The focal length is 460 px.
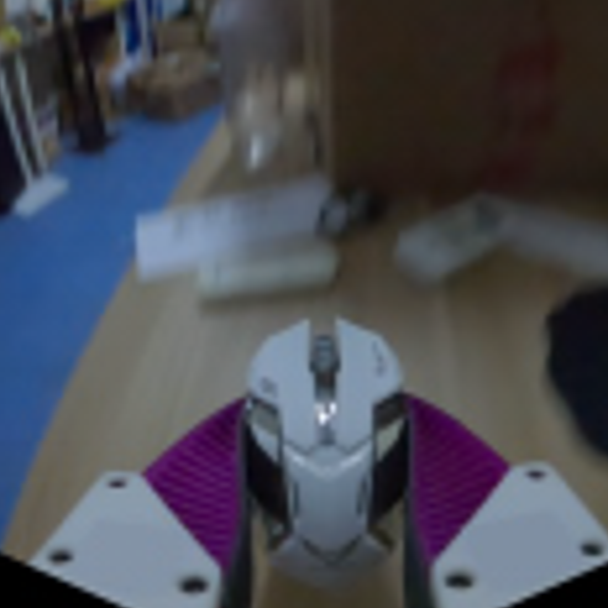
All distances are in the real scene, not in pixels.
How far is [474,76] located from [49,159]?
2.50m

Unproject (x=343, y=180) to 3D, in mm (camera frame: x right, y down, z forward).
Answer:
(42, -131, 476)

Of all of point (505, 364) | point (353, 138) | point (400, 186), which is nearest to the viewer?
point (505, 364)

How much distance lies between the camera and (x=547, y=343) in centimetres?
33.2

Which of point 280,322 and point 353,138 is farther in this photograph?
point 353,138

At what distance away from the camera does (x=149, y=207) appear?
5.993ft

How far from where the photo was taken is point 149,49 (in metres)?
2.70

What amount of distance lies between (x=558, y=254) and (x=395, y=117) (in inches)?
8.48

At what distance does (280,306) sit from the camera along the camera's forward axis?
37.7 centimetres

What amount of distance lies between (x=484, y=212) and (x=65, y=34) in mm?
2423

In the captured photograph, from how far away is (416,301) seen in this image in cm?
37.5

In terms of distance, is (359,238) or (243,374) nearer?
(243,374)

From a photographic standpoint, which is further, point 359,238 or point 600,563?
point 359,238

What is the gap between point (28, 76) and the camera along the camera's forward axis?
201.3 centimetres

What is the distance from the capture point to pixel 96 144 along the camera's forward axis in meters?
2.25

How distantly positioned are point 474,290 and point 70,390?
1.118 feet

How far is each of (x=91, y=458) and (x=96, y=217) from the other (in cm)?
173.2

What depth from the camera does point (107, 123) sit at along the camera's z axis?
2.52 meters

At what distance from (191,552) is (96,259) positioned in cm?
168.1

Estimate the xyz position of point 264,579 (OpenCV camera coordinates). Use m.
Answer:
(-0.022, 0.157, 0.222)

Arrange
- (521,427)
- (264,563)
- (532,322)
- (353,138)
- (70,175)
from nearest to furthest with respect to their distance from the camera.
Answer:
(264,563)
(521,427)
(532,322)
(353,138)
(70,175)

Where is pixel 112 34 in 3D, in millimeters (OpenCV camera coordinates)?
(-1306, -1736, 2468)

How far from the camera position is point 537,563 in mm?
72
